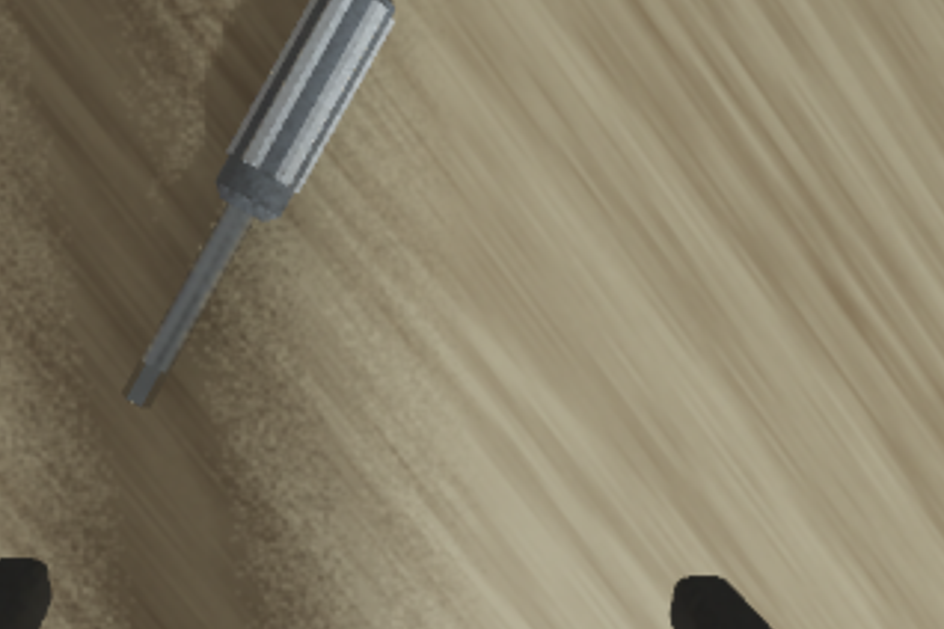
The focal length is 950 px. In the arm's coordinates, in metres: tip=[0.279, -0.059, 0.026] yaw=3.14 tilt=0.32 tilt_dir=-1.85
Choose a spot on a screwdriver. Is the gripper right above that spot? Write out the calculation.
Screwdriver: at (277, 146)
Spot straight below the gripper: (321, 418)
Error right in the picture: about -0.012 m
Error up in the picture: about 0.066 m
Picture right, in the arm's axes = (cos(yaw), sin(yaw)) = (cos(3.14), sin(3.14)) = (-1.000, 0.002)
Picture up, in the arm's axes = (-sin(yaw), cos(yaw)) = (-0.002, -1.000)
Move = error right * picture right + error up * picture up = -0.012 * (-1.000, 0.002) + 0.066 * (-0.002, -1.000) = (0.012, -0.066) m
New position = tip + move = (0.279, -0.059) + (0.012, -0.066) = (0.291, -0.125) m
Length of the move = sqrt(0.012^2 + (-0.066)^2) = 0.067 m
Lined up (within 0.02 m)? 0.067 >= 0.02, so no
